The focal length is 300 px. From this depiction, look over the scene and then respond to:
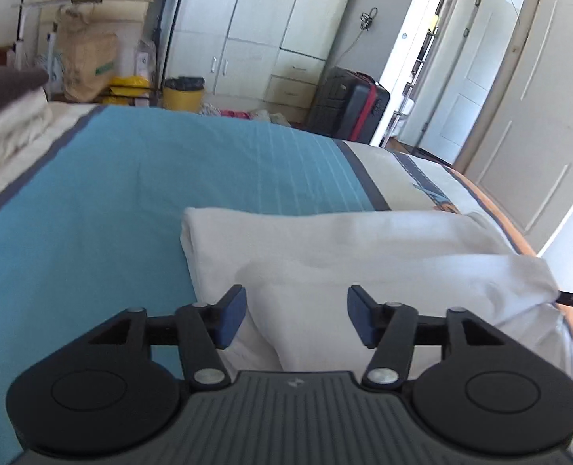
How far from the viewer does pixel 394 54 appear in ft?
3.916

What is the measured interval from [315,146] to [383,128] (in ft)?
3.570

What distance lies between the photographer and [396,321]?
0.281 ft

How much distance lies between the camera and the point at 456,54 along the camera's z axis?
214.2 centimetres

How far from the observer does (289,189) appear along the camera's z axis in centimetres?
40.7

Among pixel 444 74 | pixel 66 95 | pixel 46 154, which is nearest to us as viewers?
pixel 46 154

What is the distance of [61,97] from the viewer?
1082 millimetres

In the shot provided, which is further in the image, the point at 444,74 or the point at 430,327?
the point at 444,74

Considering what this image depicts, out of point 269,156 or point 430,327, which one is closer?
point 430,327

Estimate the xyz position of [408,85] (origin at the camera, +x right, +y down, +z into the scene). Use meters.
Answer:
(0.724, -0.872, 1.500)

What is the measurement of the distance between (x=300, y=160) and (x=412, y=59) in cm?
121.4

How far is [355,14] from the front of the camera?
57.71 inches

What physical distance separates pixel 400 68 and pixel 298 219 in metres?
1.330

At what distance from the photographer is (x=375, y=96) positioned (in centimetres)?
115.2

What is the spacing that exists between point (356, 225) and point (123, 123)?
43.0cm

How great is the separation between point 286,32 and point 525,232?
1.908 metres

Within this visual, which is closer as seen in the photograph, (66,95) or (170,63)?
(66,95)

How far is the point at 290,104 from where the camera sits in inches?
74.83

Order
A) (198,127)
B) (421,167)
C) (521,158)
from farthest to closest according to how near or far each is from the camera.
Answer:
(521,158) → (421,167) → (198,127)

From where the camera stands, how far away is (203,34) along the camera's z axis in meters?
1.377

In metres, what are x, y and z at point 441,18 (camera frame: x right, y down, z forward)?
(1.423, -1.968, 1.914)

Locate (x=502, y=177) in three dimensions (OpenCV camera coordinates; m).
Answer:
(1.367, -0.339, 1.489)

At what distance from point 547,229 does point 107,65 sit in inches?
101.32
